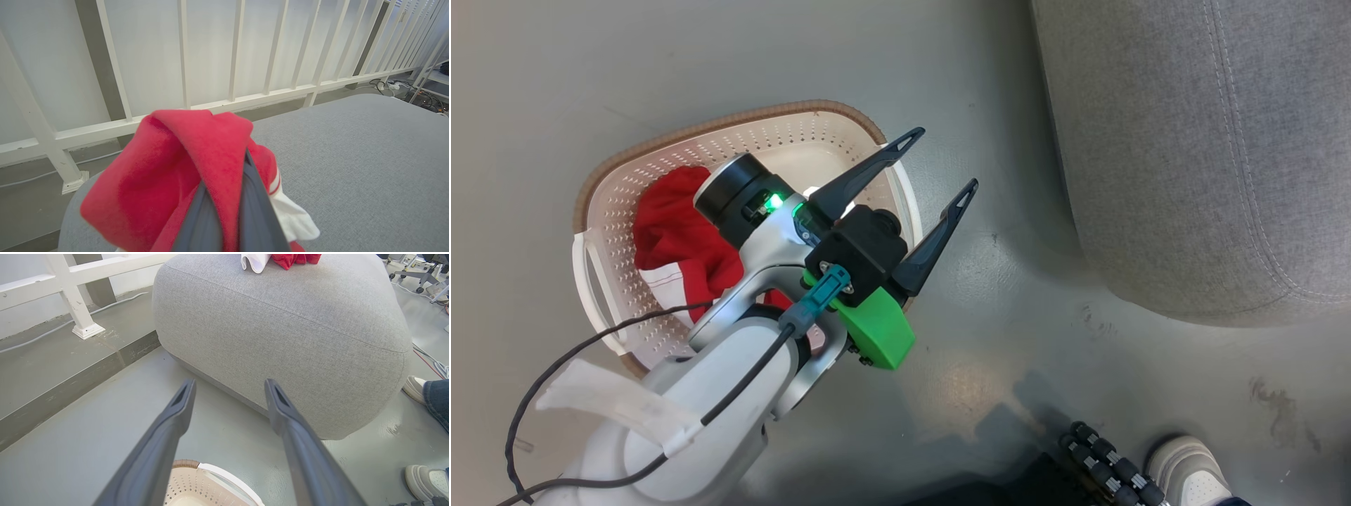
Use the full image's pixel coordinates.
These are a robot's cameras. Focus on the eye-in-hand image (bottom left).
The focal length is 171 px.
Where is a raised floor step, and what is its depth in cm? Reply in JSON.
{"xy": [70, 390], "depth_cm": 43.1}
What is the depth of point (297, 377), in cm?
29.6
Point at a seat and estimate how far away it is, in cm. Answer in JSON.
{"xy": [281, 323], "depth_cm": 27.6}
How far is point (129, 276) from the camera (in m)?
0.76
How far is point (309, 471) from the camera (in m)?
0.06
